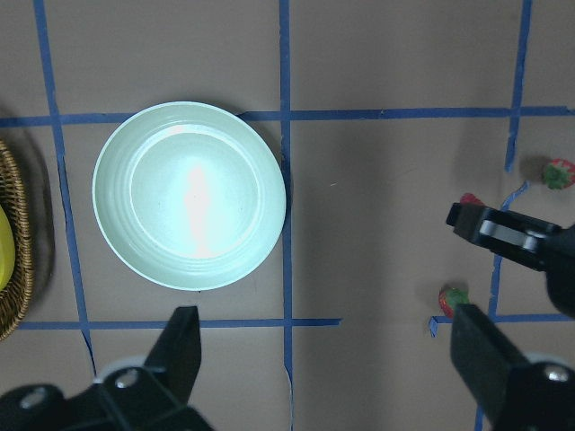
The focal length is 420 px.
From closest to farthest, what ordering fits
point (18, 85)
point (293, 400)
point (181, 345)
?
1. point (181, 345)
2. point (18, 85)
3. point (293, 400)

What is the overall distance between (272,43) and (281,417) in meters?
0.44

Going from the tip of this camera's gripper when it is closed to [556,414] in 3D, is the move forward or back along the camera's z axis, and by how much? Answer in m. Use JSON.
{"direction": "back", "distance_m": 0.081}

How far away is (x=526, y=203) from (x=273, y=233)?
0.28 metres

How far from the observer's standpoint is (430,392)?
20.41 inches

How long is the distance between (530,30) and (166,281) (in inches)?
17.85

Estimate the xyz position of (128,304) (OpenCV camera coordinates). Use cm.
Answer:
(-19.2, 10.5, 48.4)

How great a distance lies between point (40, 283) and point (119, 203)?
0.467ft

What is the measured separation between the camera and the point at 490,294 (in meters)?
0.49

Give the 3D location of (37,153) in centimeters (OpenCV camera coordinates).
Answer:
(-27.1, -6.3, 44.1)

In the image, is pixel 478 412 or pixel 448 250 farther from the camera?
pixel 478 412

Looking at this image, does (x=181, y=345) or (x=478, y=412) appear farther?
(x=478, y=412)

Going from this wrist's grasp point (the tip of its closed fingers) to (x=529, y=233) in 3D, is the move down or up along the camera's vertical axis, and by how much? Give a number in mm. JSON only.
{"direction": "up", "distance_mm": 26}

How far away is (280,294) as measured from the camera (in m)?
0.48

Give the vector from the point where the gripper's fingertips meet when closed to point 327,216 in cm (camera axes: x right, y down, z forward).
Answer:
(2.4, -3.6, 30.2)

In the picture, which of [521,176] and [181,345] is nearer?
[181,345]

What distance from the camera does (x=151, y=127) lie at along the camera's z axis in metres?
0.42

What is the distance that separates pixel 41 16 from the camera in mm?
408

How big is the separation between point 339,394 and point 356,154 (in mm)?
295

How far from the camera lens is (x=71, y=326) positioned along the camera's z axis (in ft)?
1.61

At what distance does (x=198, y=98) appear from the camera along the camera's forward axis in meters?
0.43

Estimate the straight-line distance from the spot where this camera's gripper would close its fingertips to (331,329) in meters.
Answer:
0.35

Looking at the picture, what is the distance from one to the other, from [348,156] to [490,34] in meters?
0.18

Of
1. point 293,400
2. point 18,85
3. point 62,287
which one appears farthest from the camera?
point 293,400

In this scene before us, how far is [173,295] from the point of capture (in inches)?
18.98

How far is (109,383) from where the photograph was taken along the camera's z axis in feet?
0.32

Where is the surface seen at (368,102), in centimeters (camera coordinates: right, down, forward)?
(7.6, -11.4, 43.2)
